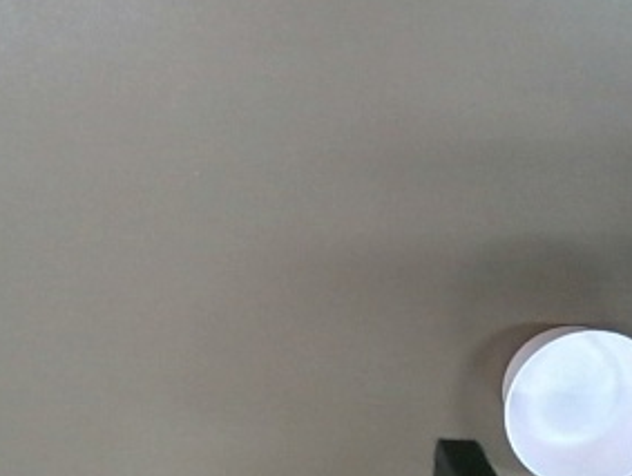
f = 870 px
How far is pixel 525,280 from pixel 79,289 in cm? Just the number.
32.9
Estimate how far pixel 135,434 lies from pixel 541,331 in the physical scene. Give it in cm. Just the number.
31.4
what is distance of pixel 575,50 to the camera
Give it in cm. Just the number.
62.5
